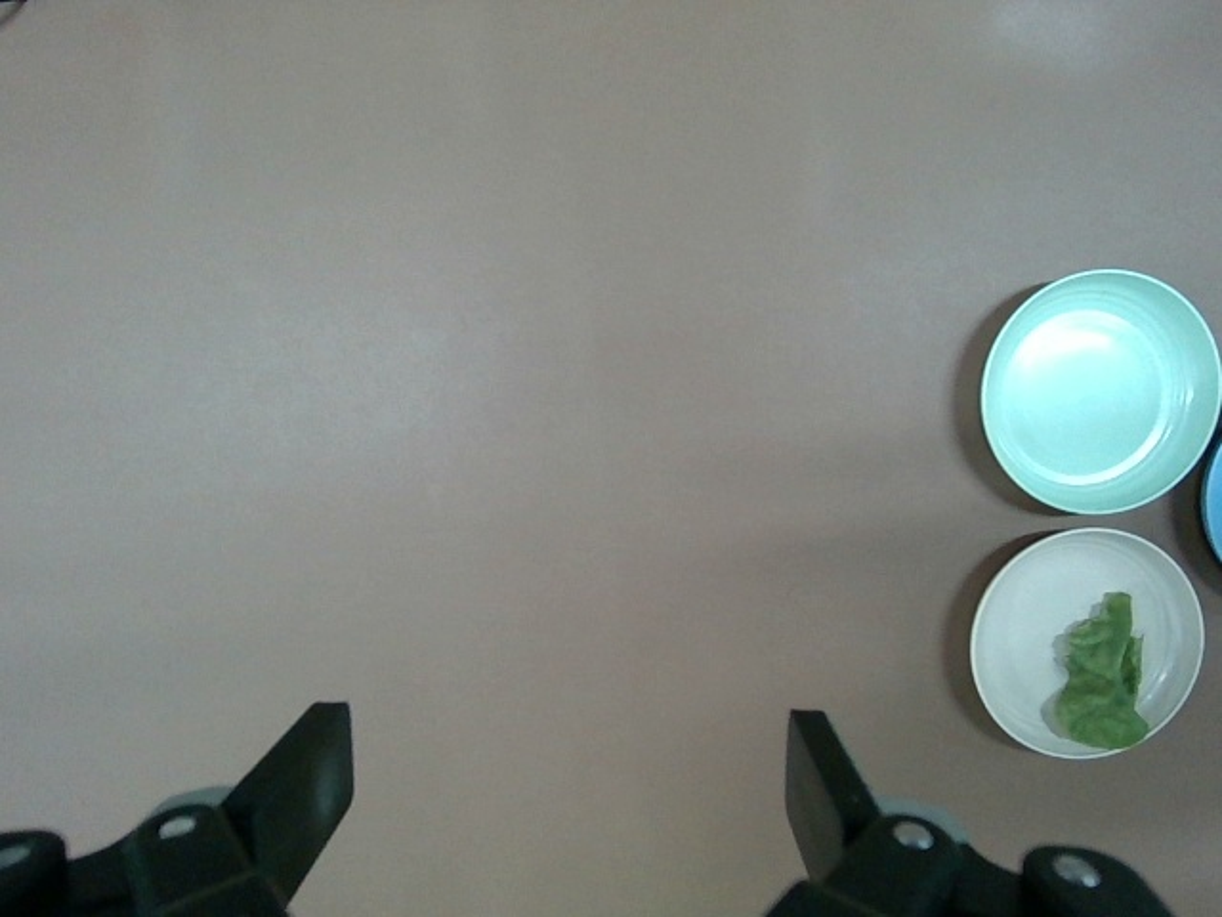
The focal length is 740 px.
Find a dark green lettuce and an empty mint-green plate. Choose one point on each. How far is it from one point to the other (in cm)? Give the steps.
Dark green lettuce: at (1104, 671), depth ≈ 60.5 cm
Empty mint-green plate: at (1100, 392), depth ≈ 61.1 cm
Gap in the image plane ≈ 23.1 cm
Depth gap = 61.1 - 60.5 = 0.6 cm
Straight-line distance = √(gap in the image plane² + depth gap²) = √(23.1² + 0.6²) = 23.1 cm
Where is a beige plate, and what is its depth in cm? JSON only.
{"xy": [1020, 631], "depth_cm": 63.3}
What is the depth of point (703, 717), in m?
0.638
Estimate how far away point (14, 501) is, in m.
0.610
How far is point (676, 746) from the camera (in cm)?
63.9
